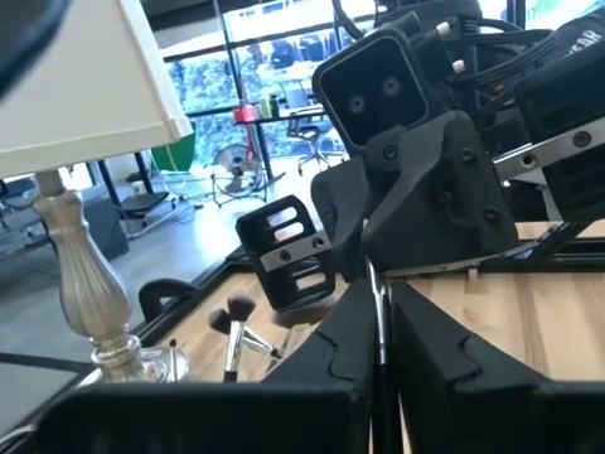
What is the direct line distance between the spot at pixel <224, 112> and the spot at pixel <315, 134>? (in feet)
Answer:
3.6 feet.
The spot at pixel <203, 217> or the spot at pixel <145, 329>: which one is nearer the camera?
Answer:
The spot at pixel <145, 329>.
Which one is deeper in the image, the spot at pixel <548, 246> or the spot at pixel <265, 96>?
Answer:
The spot at pixel <265, 96>.
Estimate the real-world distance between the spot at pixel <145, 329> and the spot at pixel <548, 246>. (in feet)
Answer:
1.9 feet.
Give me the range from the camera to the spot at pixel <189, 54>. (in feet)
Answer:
15.7 feet.
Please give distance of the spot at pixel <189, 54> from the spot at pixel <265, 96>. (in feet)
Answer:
3.3 feet.
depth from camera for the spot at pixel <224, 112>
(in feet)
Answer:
16.0 feet.
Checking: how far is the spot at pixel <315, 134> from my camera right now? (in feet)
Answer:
15.2 feet.
